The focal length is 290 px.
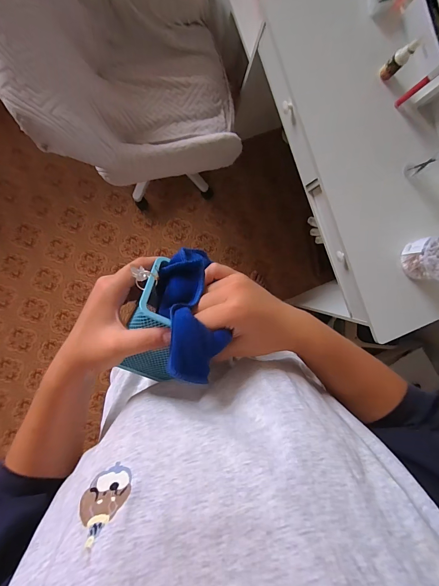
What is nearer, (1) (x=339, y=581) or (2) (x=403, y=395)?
(1) (x=339, y=581)

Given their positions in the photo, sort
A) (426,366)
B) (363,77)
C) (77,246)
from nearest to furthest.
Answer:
(363,77), (426,366), (77,246)

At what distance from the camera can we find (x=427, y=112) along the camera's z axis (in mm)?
675

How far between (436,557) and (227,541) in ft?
0.40

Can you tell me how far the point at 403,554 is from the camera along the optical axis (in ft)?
0.55

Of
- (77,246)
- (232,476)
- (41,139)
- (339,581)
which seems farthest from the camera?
(77,246)

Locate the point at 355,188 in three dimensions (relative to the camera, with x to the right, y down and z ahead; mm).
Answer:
(316, -242, 664)

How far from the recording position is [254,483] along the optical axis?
0.622ft

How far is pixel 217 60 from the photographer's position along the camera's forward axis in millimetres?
920

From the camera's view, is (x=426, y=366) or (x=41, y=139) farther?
(x=426, y=366)

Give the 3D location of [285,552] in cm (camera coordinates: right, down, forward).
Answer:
(3.8, 14.8, 16.4)

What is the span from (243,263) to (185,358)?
3.924ft

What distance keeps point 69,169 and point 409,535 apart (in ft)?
5.10

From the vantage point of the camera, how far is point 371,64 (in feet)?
2.10

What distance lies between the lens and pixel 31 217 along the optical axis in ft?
4.30

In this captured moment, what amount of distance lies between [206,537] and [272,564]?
0.04m

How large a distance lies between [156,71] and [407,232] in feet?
2.83

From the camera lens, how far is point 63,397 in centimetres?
27.2

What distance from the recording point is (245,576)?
0.16 m

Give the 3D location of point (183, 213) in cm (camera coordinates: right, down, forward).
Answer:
(-17.5, -38.5, 138.2)

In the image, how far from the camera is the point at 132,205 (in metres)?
1.33

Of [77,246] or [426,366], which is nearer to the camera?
[426,366]

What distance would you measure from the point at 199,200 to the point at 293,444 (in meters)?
1.26
